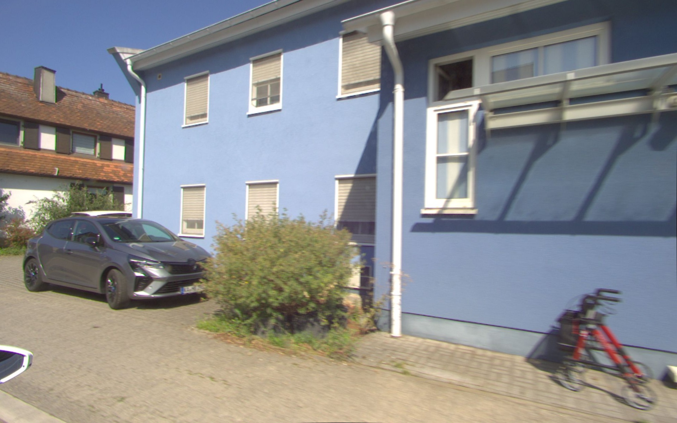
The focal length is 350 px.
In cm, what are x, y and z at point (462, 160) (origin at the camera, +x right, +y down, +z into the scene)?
(156, -69, 437)

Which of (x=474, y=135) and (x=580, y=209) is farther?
(x=474, y=135)

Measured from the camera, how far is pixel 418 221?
174 inches

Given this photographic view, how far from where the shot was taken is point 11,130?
48.2 ft

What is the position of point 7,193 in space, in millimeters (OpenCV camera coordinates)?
(-13056, -930, 13646)

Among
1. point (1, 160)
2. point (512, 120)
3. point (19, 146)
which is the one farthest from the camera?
point (19, 146)

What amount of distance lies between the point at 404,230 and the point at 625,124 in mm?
2492

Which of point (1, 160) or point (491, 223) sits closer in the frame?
point (491, 223)

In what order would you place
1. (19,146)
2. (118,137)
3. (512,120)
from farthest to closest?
(118,137), (19,146), (512,120)

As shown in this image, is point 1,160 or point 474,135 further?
point 1,160

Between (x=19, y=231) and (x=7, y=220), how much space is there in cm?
146

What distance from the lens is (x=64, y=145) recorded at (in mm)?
15744

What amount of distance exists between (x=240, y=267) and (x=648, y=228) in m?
4.26

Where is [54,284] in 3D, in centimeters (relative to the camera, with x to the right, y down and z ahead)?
(-585, 132, 712)

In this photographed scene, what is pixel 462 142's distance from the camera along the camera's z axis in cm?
439

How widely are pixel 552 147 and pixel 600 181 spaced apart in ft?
1.84

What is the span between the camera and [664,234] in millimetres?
3251

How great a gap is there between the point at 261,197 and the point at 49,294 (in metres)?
4.16

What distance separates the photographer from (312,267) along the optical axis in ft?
13.2

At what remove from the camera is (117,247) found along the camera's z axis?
18.3ft

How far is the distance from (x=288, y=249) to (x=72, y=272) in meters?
4.48

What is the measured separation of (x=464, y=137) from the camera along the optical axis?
14.3 ft

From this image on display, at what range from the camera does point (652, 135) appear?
3338 mm
